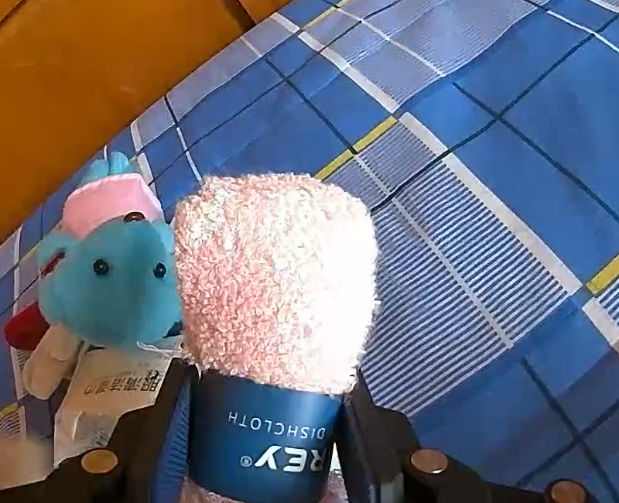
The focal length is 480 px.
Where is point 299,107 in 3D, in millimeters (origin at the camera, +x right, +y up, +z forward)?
(-6, 101, 322)

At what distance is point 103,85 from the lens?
0.418m

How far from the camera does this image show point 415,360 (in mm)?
201

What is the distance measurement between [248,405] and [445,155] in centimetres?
19.9

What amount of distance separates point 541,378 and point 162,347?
7.26 inches

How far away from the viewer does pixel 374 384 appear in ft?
0.667

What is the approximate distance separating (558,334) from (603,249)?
0.045m

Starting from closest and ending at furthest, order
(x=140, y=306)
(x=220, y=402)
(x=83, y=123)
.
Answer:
(x=220, y=402), (x=140, y=306), (x=83, y=123)

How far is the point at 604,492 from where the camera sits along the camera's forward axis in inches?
5.29

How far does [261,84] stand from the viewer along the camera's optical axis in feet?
1.181

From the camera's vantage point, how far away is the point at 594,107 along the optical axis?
0.218 meters

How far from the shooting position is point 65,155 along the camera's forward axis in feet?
1.466

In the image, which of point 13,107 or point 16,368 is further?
point 13,107

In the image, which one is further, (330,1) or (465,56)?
(330,1)

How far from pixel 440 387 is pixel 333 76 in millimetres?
229

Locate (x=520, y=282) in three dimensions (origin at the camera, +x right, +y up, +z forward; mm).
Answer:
(94, -14, 197)

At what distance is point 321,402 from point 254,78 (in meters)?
0.327

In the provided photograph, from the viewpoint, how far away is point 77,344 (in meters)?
0.264

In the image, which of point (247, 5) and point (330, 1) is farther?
point (247, 5)

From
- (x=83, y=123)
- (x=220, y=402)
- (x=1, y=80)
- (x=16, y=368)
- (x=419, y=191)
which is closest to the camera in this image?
(x=220, y=402)

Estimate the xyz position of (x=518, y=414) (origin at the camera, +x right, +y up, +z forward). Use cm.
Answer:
(8.4, -6.4, 16.8)

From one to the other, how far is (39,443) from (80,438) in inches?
3.58

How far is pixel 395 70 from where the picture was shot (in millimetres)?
298
